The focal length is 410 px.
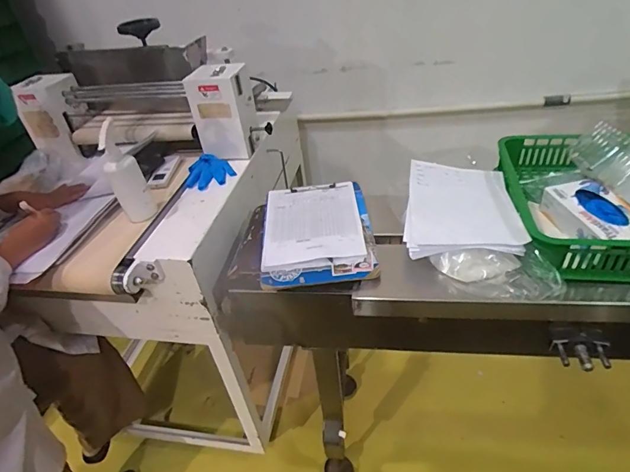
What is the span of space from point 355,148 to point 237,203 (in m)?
0.77

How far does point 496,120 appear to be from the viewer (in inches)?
63.18

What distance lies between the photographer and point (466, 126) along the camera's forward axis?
63.84 inches

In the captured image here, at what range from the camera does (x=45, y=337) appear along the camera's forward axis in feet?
3.36

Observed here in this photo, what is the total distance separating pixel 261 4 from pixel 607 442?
1.88 metres

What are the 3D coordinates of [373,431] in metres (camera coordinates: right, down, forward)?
(0.207, 0.695, 1.470)

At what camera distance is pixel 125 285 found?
811 millimetres

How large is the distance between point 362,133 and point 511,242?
1.01m

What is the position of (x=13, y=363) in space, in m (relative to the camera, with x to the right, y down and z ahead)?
(-0.644, 0.273, 0.885)

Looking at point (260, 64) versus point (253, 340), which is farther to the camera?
point (260, 64)

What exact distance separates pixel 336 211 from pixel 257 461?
38.18 inches

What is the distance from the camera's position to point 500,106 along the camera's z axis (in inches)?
62.54

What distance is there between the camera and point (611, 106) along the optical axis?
4.835ft

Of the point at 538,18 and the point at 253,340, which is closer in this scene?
the point at 253,340

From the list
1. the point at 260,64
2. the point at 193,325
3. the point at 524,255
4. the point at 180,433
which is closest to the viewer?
the point at 524,255

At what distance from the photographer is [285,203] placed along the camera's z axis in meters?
1.02

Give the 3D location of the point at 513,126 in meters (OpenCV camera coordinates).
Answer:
(0.763, -0.423, 1.594)

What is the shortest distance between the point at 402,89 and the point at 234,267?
1.10m

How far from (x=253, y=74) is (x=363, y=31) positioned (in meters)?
0.43

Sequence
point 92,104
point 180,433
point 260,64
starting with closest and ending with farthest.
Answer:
point 92,104 → point 180,433 → point 260,64

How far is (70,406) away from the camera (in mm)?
1153

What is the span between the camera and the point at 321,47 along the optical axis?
1554 mm
